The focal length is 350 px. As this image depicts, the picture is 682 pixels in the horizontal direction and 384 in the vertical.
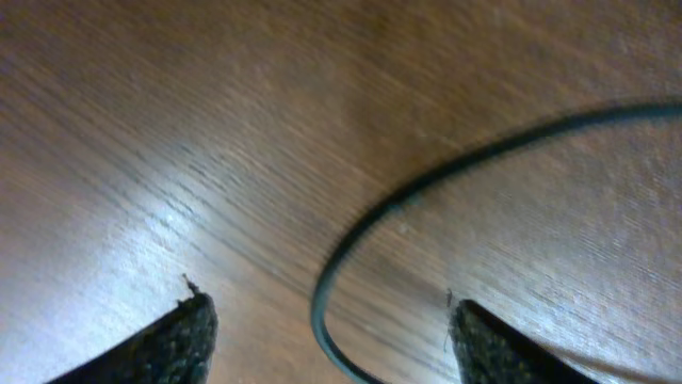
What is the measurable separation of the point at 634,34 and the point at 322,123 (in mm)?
88

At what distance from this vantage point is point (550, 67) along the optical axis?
95mm

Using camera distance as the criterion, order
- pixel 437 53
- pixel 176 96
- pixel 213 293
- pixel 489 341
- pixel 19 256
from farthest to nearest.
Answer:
pixel 19 256 > pixel 213 293 > pixel 176 96 > pixel 437 53 > pixel 489 341

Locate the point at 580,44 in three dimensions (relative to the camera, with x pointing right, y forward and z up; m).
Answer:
(0.064, 0.091, 0.040)

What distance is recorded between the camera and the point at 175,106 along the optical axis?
12.5 cm

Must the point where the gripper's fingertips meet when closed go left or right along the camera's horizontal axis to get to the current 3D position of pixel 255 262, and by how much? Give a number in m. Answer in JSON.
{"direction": "left", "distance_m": 0.034}

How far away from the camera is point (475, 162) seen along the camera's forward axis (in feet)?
0.354

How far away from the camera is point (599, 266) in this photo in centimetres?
11.0

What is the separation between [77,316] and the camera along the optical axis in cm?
18.0

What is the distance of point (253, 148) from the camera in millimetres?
124

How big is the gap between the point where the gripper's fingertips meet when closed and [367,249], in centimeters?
3.6

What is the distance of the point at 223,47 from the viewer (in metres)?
0.114

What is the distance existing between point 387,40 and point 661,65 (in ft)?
0.235

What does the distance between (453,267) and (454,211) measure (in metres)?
0.021

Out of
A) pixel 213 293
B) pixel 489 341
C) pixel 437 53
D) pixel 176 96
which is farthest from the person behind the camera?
pixel 213 293

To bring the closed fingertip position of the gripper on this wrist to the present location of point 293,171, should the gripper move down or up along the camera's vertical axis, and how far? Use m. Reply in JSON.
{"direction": "up", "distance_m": 0.041}

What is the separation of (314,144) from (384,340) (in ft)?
0.275

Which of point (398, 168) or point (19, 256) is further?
point (19, 256)

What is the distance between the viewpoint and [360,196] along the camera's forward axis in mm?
121

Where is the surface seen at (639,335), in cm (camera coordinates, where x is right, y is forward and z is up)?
(10.0, 11.5, -4.8)

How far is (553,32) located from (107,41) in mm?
144

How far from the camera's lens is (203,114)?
0.124 metres

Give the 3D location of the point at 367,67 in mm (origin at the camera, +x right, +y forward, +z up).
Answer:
(8, 105, 38)

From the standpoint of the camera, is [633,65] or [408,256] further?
[408,256]

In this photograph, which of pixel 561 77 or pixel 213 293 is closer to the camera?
pixel 561 77

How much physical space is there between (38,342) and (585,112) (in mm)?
283

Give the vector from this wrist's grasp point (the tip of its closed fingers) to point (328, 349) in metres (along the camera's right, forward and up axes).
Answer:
(-0.005, 0.053, -0.034)
